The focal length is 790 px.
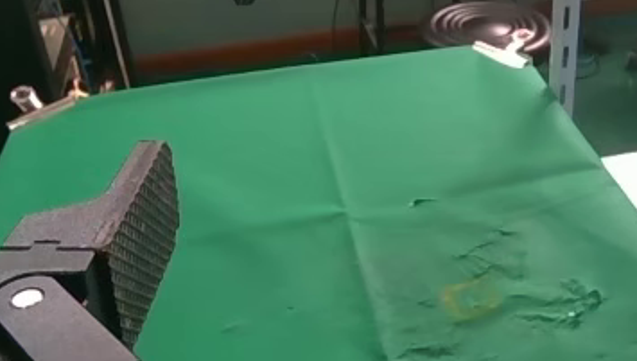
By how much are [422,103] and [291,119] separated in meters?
0.140

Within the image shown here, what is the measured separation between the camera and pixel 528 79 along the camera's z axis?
2.771ft

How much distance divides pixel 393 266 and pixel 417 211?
7.4 centimetres

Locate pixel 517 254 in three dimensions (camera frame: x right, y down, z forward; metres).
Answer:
(0.162, 0.059, 0.631)

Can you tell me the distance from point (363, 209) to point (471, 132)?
0.155 meters

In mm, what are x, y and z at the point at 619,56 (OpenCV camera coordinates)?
(1085, -443, 2711)

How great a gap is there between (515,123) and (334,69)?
9.14 inches

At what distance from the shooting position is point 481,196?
0.694 meters

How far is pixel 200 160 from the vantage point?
783mm

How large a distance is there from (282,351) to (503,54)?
0.481 meters

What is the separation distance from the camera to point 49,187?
2.525 feet

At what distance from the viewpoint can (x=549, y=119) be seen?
77.9 cm

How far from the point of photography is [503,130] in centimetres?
77.3

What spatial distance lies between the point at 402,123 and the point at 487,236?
190mm

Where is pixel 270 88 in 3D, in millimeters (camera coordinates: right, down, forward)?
(-53, -104, 883)

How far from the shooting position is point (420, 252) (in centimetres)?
64.7

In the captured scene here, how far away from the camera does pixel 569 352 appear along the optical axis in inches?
21.56

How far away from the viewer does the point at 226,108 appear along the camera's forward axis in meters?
0.858
